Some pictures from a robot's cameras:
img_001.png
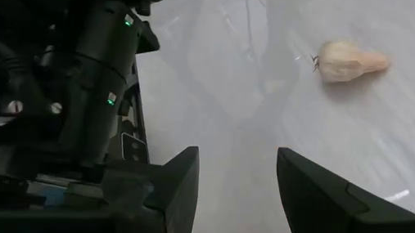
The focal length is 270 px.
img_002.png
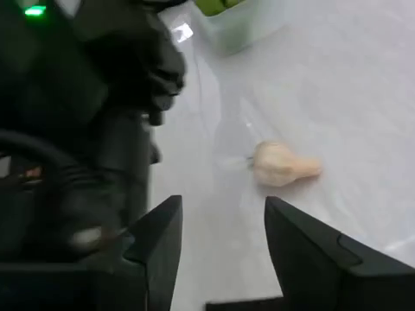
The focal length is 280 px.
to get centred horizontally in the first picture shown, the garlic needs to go left.
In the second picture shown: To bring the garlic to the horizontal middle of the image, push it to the left.
